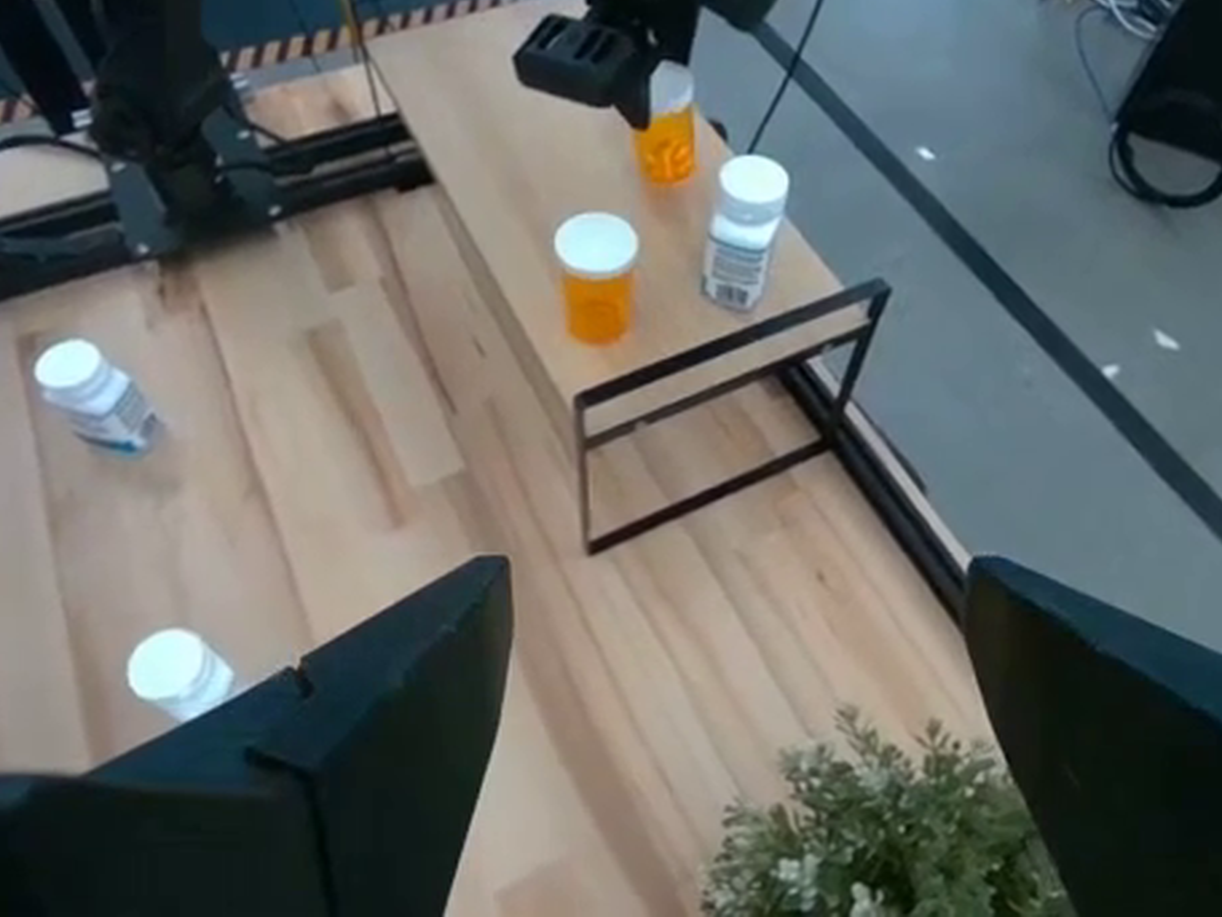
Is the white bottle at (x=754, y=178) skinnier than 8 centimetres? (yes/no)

yes

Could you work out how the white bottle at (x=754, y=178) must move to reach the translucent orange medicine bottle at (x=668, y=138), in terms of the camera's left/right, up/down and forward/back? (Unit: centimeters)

4.7 centimetres left / 4.3 centimetres up / 5.9 centimetres forward

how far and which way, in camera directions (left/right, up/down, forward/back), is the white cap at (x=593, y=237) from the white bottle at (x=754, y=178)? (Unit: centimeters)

8.9 centimetres left / 3.4 centimetres down / 0.6 centimetres back

